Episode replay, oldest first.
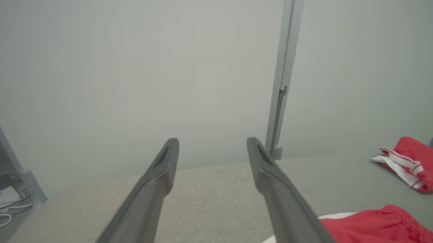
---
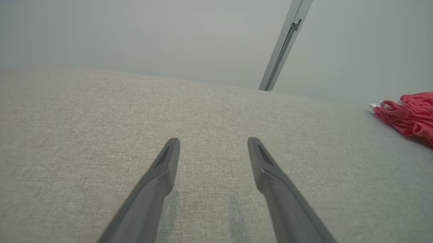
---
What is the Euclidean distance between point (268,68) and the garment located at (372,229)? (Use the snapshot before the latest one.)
0.512 metres.
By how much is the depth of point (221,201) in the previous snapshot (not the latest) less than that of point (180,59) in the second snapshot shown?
0.231 metres.
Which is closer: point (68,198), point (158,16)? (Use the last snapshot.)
Point (68,198).
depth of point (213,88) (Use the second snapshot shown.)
0.317 metres.
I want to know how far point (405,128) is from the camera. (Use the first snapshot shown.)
0.826 metres.
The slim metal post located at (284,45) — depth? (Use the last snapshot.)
0.604 metres.
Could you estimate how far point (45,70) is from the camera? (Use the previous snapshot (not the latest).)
0.465 metres.
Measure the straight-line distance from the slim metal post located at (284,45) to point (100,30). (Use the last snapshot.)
0.575 metres.
